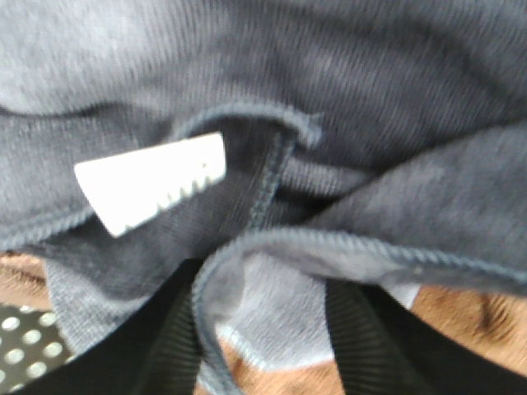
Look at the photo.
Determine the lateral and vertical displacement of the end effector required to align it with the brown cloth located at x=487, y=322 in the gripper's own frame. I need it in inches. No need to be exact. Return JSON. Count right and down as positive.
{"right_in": 3, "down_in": 1}
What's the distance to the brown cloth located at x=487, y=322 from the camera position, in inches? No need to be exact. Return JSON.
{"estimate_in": 5}
